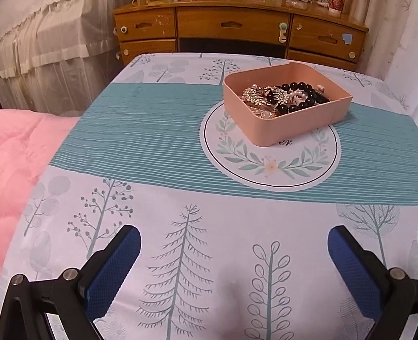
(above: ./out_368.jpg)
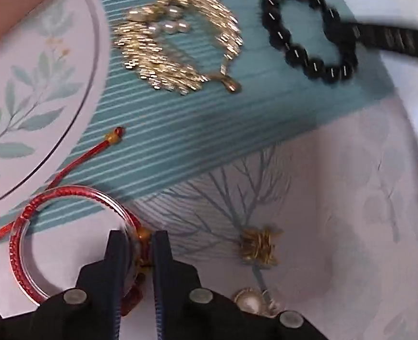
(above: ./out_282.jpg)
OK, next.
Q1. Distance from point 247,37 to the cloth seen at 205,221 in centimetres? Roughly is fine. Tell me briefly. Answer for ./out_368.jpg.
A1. Close to 87cm.

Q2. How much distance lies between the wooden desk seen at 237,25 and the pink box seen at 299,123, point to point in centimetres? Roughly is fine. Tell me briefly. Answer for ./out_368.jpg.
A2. My estimate is 75cm.

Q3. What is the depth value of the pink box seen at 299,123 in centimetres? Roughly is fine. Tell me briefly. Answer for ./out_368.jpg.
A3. About 28cm.

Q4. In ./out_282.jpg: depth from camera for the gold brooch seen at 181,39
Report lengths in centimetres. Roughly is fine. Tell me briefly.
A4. It's roughly 16cm from the lens.

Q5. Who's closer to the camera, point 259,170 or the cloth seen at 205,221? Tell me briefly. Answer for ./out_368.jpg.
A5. That's the cloth seen at 205,221.

